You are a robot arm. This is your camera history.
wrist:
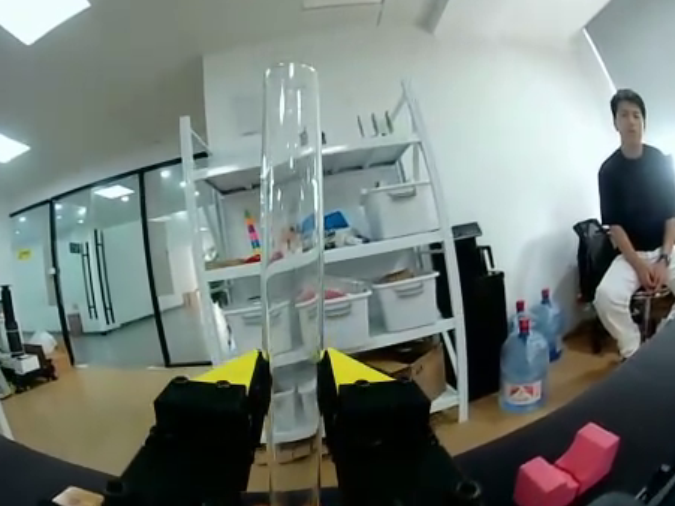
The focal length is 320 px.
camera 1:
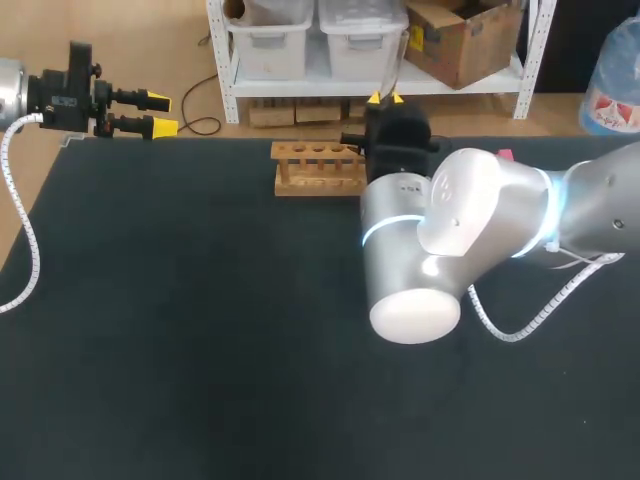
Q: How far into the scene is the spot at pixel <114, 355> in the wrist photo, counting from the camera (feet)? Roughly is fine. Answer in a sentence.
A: The distance between the lens and the spot at pixel <114, 355> in the wrist photo is 10 ft.
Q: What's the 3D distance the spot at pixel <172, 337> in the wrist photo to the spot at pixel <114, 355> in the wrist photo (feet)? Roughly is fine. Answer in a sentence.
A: The distance separating the spot at pixel <172, 337> in the wrist photo and the spot at pixel <114, 355> in the wrist photo is roughly 3 ft.
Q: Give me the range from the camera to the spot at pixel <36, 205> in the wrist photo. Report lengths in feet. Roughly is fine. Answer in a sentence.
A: The image puts the spot at pixel <36, 205> in the wrist photo at a depth of 10 ft.
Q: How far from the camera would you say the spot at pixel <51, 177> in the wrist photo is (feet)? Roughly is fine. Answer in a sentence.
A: The camera is separated from the spot at pixel <51, 177> in the wrist photo by 10 ft.
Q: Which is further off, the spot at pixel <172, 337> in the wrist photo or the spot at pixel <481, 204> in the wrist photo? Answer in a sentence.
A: For the spot at pixel <172, 337> in the wrist photo versus the spot at pixel <481, 204> in the wrist photo, the deeper object is the spot at pixel <172, 337> in the wrist photo.
